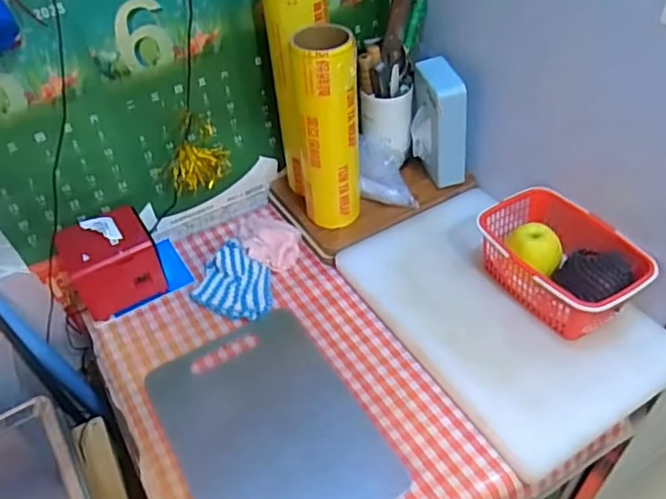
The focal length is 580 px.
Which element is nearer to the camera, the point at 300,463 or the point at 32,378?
the point at 300,463

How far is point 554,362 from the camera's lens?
2.580ft

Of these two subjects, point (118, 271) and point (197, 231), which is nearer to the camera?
point (118, 271)

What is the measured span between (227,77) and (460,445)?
0.665 metres

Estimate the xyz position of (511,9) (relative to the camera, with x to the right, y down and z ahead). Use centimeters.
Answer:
(28.0, -37.6, 91.2)

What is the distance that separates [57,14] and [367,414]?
67.2 cm

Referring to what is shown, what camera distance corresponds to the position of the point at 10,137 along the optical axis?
82.0 centimetres

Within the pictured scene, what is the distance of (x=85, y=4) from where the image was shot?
784 mm

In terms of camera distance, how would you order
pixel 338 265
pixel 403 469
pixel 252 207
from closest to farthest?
pixel 403 469
pixel 338 265
pixel 252 207

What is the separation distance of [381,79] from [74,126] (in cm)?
49.2

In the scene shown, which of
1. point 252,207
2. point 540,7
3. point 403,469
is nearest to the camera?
point 403,469

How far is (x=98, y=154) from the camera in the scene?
0.900 metres

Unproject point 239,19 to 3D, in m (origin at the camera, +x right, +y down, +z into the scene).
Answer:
(-0.147, -0.360, 0.912)

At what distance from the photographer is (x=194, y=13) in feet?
2.843

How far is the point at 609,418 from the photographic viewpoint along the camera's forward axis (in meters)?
0.758

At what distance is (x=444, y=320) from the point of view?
2.888 ft

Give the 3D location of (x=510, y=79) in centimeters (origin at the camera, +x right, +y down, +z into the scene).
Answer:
(29.3, -28.0, 95.9)

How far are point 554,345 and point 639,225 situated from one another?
0.700ft

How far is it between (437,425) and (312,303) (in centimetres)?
28.1

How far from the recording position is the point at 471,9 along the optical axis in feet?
3.182

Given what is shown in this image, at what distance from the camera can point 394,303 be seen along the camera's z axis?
3.078ft

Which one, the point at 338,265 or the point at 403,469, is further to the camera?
the point at 338,265

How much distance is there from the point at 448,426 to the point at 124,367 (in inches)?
18.93
